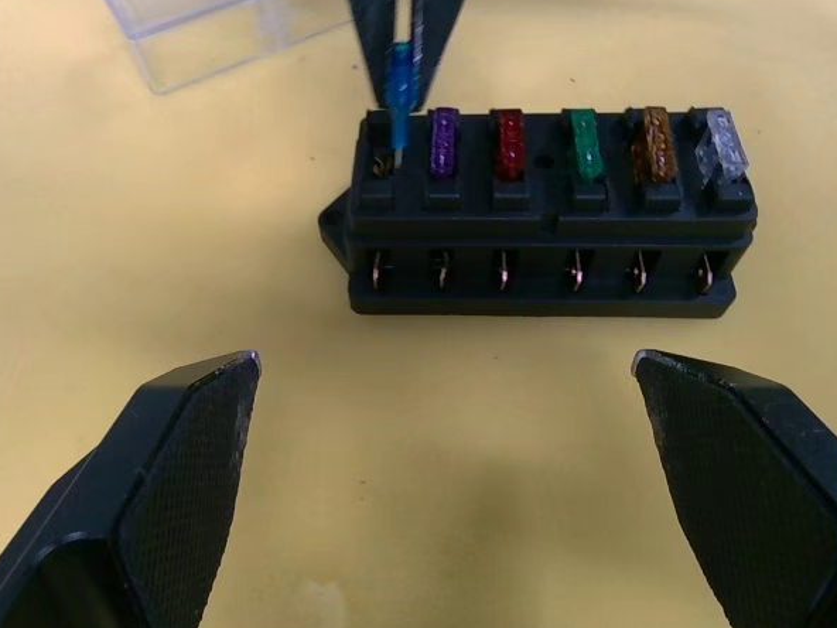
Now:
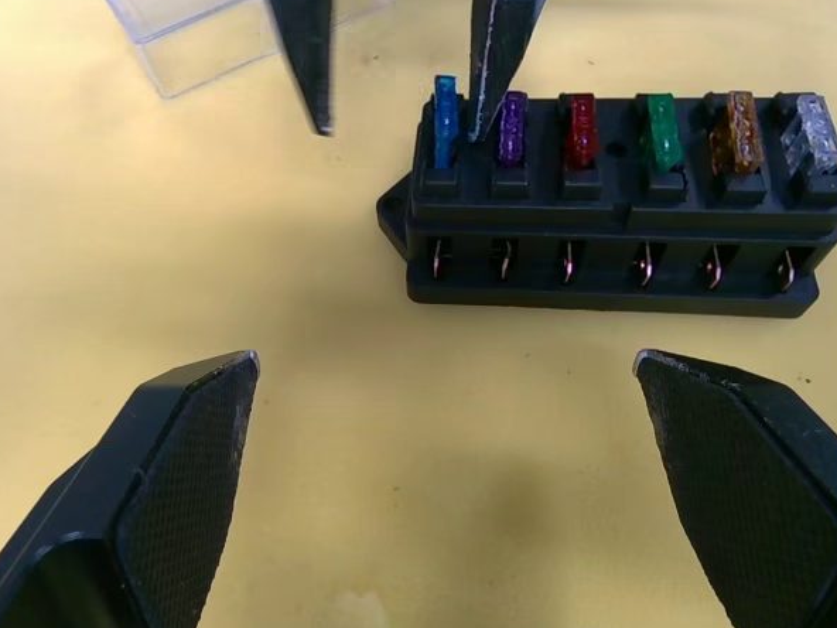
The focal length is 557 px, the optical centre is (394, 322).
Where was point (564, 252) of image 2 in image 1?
[499, 261]
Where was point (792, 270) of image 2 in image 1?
[710, 273]
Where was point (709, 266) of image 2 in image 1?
[635, 271]
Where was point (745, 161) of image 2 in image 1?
[661, 172]
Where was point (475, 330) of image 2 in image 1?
[423, 335]
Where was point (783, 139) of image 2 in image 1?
[698, 151]
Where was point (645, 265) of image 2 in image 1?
[576, 271]
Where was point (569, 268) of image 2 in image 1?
[504, 276]
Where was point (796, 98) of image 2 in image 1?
[706, 112]
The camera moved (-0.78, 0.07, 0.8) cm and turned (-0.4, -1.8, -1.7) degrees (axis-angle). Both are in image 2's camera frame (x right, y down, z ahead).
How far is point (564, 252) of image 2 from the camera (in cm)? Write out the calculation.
Match in image 1: (499, 261)
Lens distortion: small
Without the rotation = (499, 261) rotated by (0.4, 1.8, 1.7) degrees = (519, 260)
Parallax in x = 519 - 564 = -45 px
Pixels from centre = 519 - 394 = 125 px
Depth = (focal length * move right - pixels from centre * move ahead) / parallax = (557 * (-0.78) - 125 * 0.8) / (-45) = (-434.46 - 100) / (-45) = -534.46 / (-45) = 11.9 cm
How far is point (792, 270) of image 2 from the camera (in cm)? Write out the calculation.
Match in image 1: (710, 273)
Lens distortion: small
Without the rotation = (710, 273) rotated by (0.4, 1.8, 1.7) degrees = (735, 278)
Parallax in x = 735 - 792 = -57 px
Pixels from centre = 735 - 394 = 341 px
Depth = (focal length * move right - pixels from centre * move ahead) / parallax = (557 * (-0.78) - 341 * 0.8) / (-57) = (-434.46 - 272.8) / (-57) = -707.26 / (-57) = 12.4 cm
